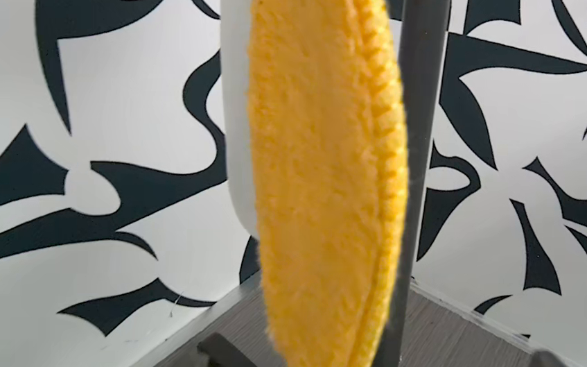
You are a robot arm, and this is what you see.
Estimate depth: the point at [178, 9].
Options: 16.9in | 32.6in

16.9in

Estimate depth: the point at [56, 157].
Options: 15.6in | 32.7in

15.6in

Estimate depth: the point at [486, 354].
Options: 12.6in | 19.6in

19.6in

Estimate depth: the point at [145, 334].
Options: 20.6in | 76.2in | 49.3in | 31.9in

20.6in

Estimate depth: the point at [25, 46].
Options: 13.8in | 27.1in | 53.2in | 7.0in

13.8in

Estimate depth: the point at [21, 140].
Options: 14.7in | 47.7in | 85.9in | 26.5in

14.7in

